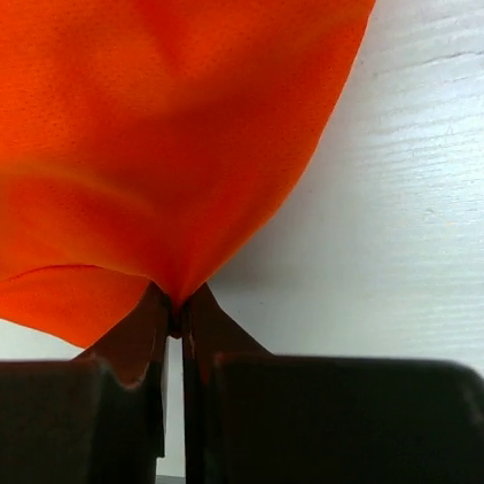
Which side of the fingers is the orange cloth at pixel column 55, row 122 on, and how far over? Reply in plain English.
Maybe 1.1 in left.

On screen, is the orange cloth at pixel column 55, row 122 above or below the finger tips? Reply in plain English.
The orange cloth at pixel column 55, row 122 appears above the finger tips in the picture.

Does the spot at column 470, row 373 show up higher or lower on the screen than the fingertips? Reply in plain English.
The spot at column 470, row 373 is lower in the image.

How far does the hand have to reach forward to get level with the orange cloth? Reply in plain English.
0.5 in ahead.

